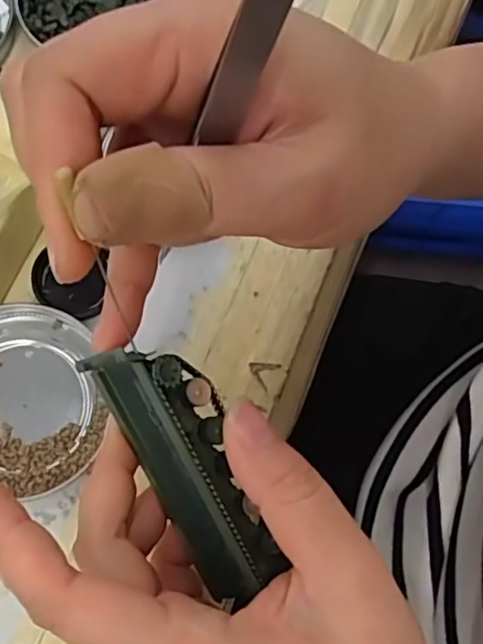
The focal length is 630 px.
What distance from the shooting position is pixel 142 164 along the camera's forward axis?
0.470 ft

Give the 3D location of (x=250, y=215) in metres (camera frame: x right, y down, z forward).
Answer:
(0.001, -0.024, 0.157)

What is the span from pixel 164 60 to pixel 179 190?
1.09 inches

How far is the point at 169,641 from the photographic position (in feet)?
0.488

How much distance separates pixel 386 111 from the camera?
0.564 feet

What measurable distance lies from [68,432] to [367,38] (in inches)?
8.94

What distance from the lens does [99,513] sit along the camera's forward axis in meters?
0.184

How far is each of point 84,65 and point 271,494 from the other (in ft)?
0.372

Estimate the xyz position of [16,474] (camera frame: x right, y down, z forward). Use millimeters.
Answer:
(-90, 62, 239)

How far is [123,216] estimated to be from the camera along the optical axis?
5.51 inches

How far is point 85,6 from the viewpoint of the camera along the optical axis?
0.313 metres

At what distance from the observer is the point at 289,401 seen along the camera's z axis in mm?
259

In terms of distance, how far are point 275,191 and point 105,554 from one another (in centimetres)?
11.2

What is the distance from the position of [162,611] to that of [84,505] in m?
0.047

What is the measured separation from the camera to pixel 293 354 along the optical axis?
0.865ft

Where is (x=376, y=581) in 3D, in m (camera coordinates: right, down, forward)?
(0.036, 0.071, 0.164)

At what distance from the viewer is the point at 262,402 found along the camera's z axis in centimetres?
25.7
